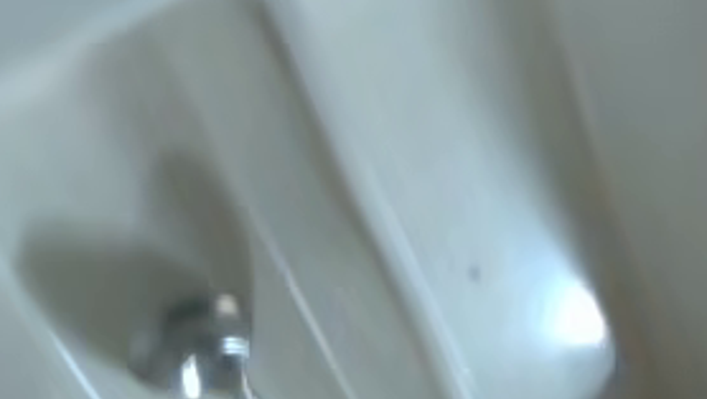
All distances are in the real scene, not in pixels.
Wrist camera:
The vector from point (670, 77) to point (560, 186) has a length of 0.047 metres.
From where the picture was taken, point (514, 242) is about 0.211 metres away.
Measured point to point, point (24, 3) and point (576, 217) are 0.148 metres apart.
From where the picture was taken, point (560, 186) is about 0.210 metres away.
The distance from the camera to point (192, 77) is 0.164 metres.
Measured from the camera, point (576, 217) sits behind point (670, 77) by 0.044 metres.
